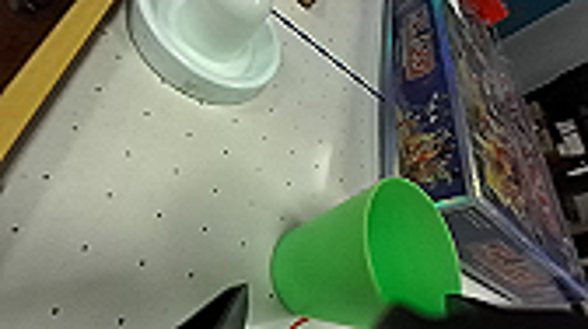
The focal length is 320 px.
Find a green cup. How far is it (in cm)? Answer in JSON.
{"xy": [365, 260], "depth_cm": 12.8}
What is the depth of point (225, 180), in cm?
19.7
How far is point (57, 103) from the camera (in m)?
0.15
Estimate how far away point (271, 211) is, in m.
0.21
